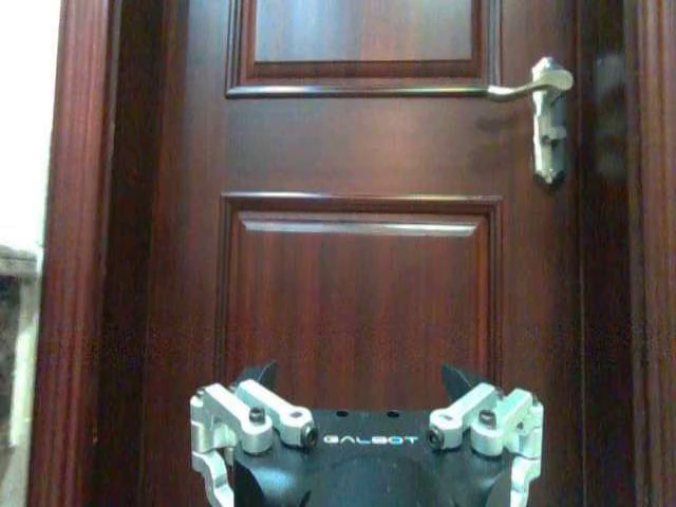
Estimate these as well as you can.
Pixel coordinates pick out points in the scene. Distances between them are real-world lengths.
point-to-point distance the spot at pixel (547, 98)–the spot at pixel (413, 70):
20.4 cm
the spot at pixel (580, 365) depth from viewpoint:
49.6 cm
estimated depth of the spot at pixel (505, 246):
52.0 cm
